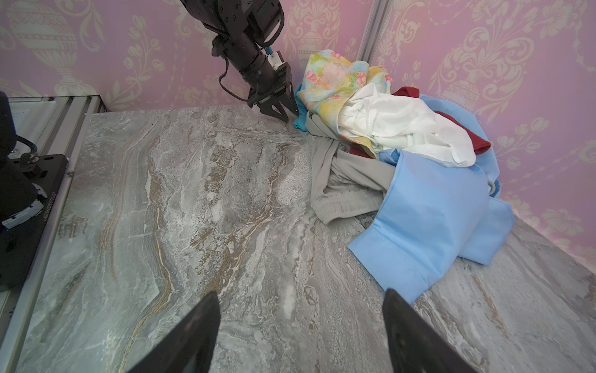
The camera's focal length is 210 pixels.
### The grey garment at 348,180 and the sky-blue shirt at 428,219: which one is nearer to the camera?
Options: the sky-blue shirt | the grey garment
the sky-blue shirt

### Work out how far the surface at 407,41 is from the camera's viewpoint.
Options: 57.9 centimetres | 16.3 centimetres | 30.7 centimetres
57.9 centimetres

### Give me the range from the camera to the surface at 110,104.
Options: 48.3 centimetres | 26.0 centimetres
48.3 centimetres

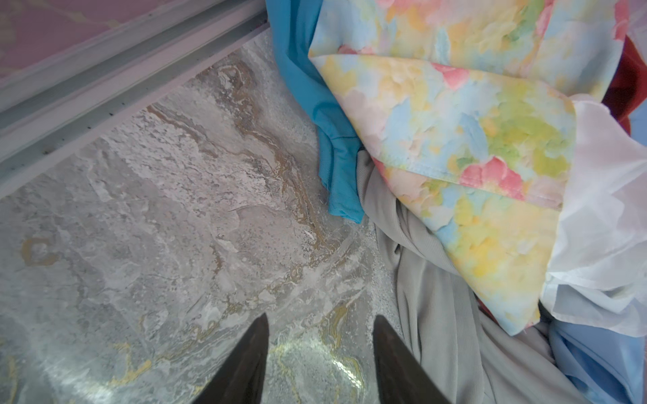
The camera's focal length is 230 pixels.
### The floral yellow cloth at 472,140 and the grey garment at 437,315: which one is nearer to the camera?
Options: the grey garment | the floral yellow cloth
the floral yellow cloth

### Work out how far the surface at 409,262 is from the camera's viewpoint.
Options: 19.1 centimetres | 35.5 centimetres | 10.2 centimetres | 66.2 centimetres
19.1 centimetres

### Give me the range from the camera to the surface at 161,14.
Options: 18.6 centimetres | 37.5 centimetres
18.6 centimetres

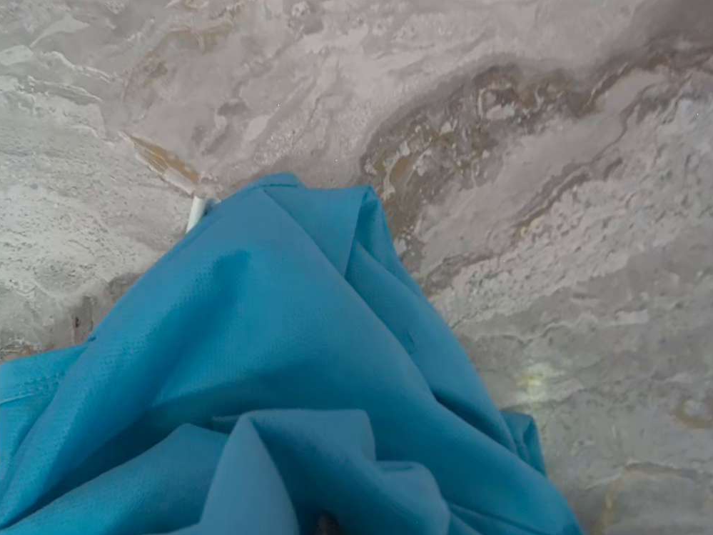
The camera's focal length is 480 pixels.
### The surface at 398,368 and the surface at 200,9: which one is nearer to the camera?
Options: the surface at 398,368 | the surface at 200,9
the surface at 398,368

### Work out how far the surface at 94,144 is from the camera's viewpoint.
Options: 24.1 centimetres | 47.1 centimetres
24.1 centimetres

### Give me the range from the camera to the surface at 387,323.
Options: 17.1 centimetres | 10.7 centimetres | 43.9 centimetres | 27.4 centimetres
17.1 centimetres

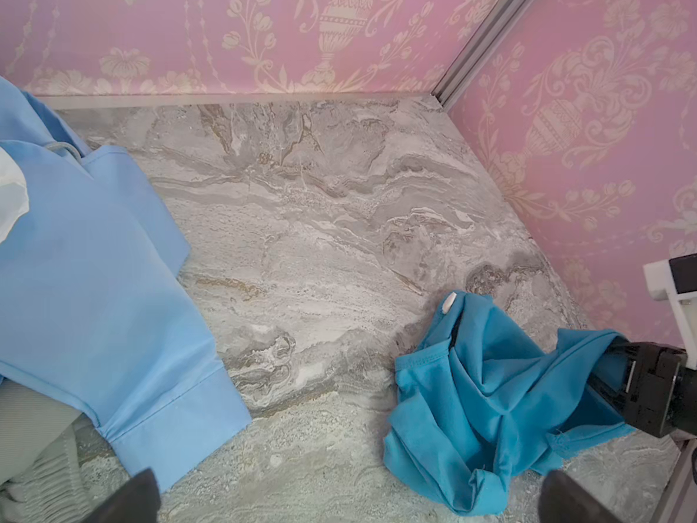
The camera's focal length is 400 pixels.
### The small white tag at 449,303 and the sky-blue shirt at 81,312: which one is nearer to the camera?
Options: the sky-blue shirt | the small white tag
the sky-blue shirt

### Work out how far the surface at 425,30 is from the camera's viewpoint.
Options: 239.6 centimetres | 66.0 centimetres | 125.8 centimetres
66.0 centimetres

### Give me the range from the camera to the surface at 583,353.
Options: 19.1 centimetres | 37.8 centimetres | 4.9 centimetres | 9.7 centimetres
37.8 centimetres

